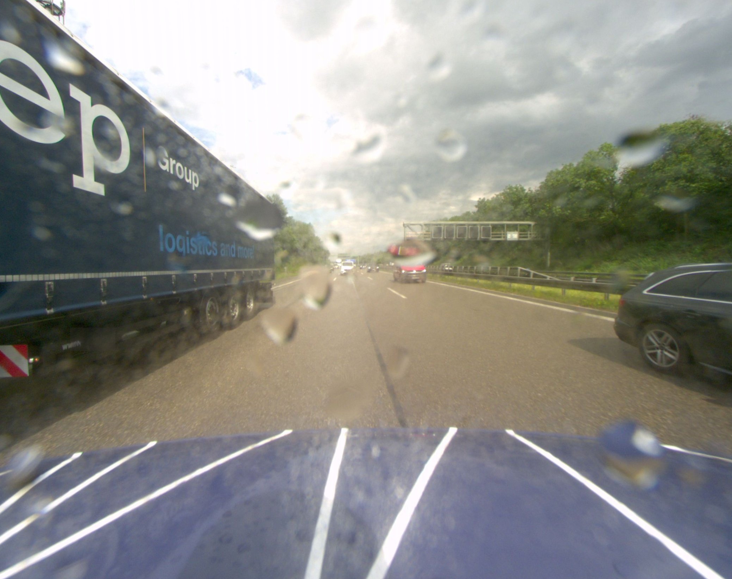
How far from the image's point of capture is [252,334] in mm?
7857

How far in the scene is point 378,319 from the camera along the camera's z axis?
9713 millimetres

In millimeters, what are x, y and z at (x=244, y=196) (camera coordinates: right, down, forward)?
(-3469, -2606, 8629)

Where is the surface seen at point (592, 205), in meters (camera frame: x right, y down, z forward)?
(31.01, -11.76, 45.94)

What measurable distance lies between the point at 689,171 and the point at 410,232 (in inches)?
1244

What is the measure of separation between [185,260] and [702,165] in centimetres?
4978

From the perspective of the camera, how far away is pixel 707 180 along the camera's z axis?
125 ft

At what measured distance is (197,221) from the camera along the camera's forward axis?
5.79 m

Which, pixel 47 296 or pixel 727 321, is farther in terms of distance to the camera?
pixel 727 321

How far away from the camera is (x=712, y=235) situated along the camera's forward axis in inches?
1398

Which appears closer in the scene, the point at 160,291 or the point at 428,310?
the point at 160,291

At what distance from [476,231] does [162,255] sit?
50451 millimetres

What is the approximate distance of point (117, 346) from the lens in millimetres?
3594

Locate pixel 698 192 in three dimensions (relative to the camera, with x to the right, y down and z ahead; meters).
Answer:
(36.51, -10.87, 37.44)

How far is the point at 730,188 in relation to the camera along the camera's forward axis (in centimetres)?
3284

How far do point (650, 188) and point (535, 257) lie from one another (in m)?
20.1

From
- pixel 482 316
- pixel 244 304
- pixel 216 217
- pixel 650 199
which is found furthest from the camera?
pixel 650 199

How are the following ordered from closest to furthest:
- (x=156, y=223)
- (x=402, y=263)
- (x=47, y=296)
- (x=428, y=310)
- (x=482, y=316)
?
(x=47, y=296) < (x=156, y=223) < (x=482, y=316) < (x=428, y=310) < (x=402, y=263)

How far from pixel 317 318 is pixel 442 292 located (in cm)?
941

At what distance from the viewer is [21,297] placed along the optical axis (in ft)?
8.41

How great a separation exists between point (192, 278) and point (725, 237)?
47.5 meters

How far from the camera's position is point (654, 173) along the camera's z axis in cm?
3778
